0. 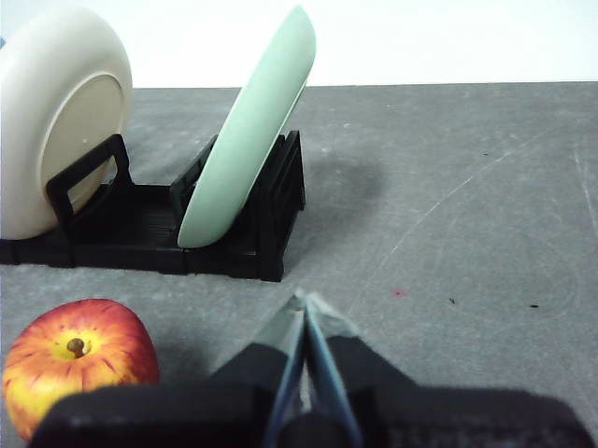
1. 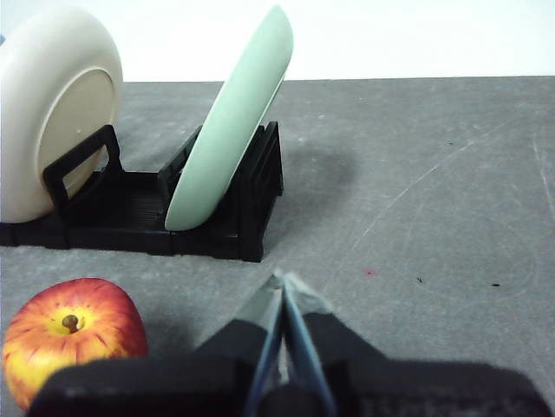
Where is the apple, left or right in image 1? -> left
